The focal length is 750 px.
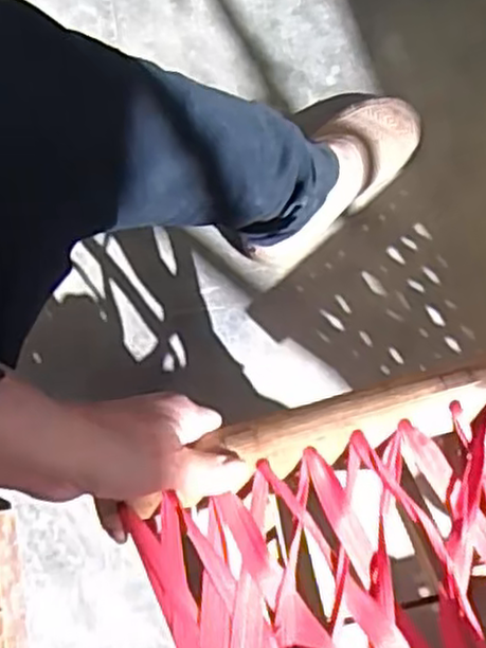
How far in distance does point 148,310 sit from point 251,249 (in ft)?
0.41

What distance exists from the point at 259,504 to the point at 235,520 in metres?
0.02

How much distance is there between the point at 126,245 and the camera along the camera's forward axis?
2.630ft

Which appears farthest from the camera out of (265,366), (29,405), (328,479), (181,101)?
(265,366)

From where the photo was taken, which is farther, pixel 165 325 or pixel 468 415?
pixel 165 325

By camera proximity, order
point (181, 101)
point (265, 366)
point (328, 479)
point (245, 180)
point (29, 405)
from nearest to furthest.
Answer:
point (29, 405) → point (328, 479) → point (181, 101) → point (245, 180) → point (265, 366)

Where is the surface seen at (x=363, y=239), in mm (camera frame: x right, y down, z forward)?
(129, -92, 792)

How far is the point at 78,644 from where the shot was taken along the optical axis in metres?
0.72

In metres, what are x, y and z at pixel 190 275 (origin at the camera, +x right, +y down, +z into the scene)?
(-0.055, -0.053, 0.791)

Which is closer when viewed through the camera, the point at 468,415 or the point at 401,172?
the point at 468,415

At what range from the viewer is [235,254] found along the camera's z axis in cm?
78.3

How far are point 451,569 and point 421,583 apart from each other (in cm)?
25.4

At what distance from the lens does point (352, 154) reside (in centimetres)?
74.1

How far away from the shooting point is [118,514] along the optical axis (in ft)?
1.51

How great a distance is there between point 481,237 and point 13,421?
0.56 meters

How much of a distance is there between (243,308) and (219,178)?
0.774 ft

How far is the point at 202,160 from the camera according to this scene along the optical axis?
539mm

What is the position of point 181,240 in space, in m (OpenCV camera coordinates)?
(-0.064, -0.090, 0.790)

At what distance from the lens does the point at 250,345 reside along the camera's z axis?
77.2cm

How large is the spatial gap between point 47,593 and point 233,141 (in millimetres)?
438

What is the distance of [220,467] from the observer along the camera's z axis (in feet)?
1.48

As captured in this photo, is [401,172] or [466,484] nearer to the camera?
[466,484]

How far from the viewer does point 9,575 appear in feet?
2.32
